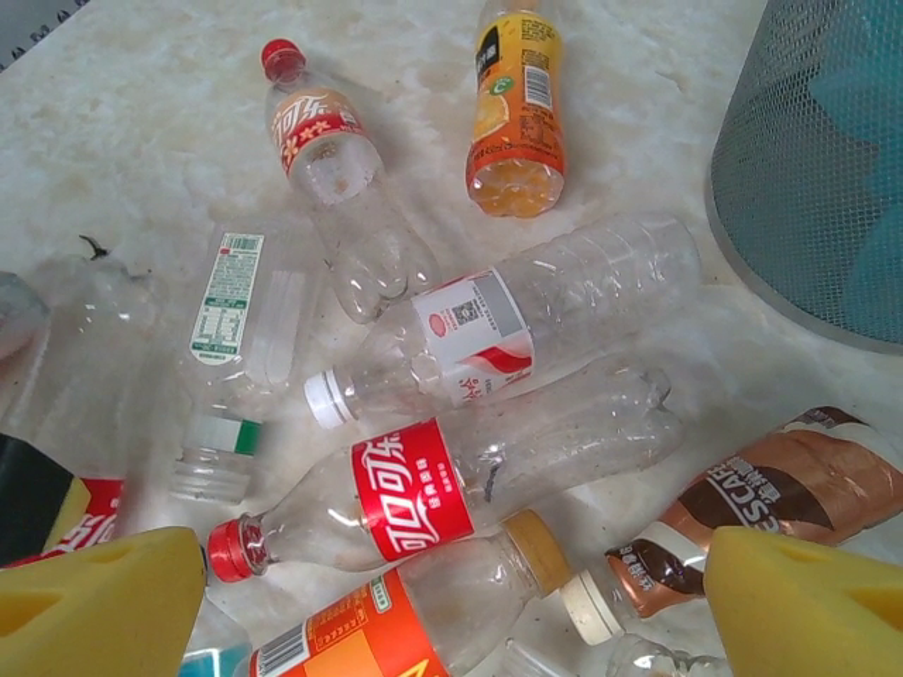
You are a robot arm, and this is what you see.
(1) Operator question: how far should I jog the arm left/right and up/down to center on the orange juice bottle located at (518, 120)? Answer in inches.
Solution: 1.6 inches right / 1.9 inches up
(2) Which is more near to the fingers, the brown-labelled bottle located at (748, 508) or the red-labelled cola bottle located at (411, 492)?
Solution: The red-labelled cola bottle
(3) I need the approach-axis distance from the fingertips to the orange juice bottle located at (518, 120). Answer in inches.
Solution: ~11.6 inches
